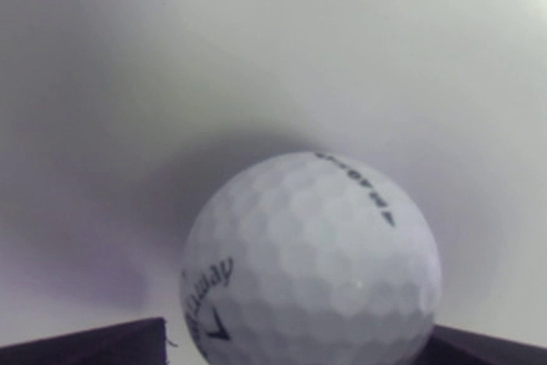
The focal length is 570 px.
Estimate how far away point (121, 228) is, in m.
0.118
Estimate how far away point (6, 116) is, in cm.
10.8
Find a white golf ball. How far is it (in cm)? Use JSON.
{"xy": [310, 280], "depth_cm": 9.5}
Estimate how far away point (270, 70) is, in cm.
10.0
